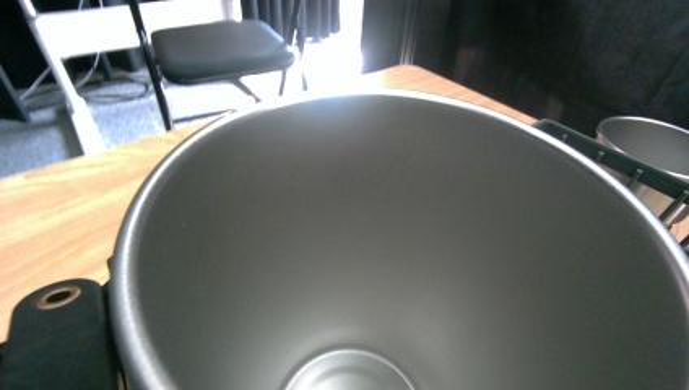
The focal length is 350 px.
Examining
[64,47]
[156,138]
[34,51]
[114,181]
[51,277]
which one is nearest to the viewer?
[51,277]

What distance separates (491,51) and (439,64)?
239 mm

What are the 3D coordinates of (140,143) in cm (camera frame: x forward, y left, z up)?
(34.1, 19.7, 4.9)

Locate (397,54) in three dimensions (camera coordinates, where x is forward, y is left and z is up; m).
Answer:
(1.330, -0.206, 0.531)

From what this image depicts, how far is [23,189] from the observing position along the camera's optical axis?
0.932 ft

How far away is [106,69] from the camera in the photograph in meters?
1.725

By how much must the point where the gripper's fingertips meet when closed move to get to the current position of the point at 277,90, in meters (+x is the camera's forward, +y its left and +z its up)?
(1.693, 0.348, 0.542)

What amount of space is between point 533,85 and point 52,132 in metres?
1.870

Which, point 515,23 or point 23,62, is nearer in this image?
point 515,23

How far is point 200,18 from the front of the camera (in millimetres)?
1521

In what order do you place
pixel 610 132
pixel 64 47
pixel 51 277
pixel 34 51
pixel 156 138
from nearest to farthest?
pixel 51 277 → pixel 610 132 → pixel 156 138 → pixel 64 47 → pixel 34 51

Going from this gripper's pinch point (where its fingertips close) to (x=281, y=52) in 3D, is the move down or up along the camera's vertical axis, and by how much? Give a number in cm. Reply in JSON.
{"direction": "up", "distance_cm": 41.2}

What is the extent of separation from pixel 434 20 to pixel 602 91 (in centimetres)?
60.9

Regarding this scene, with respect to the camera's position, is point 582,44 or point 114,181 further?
point 582,44

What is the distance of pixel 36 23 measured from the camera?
1.239 meters

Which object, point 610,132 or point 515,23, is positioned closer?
point 610,132

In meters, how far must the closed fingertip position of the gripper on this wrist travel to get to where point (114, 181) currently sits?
0.276

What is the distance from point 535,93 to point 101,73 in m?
1.953

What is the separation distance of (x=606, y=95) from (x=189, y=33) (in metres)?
1.264

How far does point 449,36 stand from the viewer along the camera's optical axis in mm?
1372

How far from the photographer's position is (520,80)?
1.224 m

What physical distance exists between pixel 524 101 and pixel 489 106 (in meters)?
0.953

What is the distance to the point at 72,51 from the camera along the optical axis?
1339mm

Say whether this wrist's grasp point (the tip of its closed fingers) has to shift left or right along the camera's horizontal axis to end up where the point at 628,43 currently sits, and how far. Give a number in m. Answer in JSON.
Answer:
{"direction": "right", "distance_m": 0.764}

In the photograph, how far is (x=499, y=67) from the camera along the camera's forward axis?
126.7cm

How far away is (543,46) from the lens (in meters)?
1.119

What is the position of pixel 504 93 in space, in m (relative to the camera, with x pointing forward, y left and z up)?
(1.297, -0.599, 0.374)
